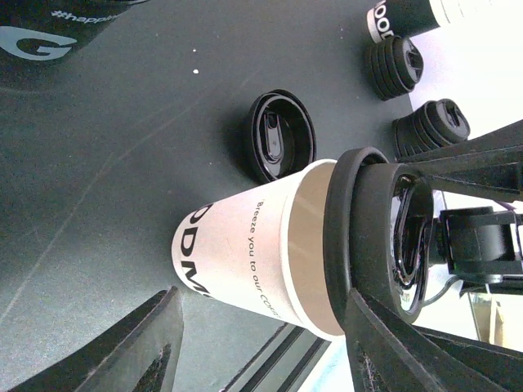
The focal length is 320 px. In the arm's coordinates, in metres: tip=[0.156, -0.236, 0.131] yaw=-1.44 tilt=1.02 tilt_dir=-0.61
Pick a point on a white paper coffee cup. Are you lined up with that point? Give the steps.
White paper coffee cup: pixel (245, 253)
Where the gripper would land if lowered straight down: (101, 290)
Error right in the picture: about 0.032 m
Error up in the picture: about 0.019 m
Picture right, in the arm's axes = (cos(yaw), sin(yaw)) = (cos(-1.44), sin(-1.44)) = (0.130, -0.991)
Picture up, in the arm's axes = (-sin(yaw), cos(yaw)) = (0.991, 0.130)
Move = error right * picture right + error up * picture up = 0.032 * (0.130, -0.991) + 0.019 * (0.991, 0.130) = (0.023, -0.029) m
Target = tip + move = (0.156, -0.236) + (0.023, -0.029) = (0.179, -0.265) m
Length of the move = sqrt(0.023^2 + (-0.029)^2) = 0.037 m
Lined up (within 0.02 m)? 0.037 >= 0.02, so no
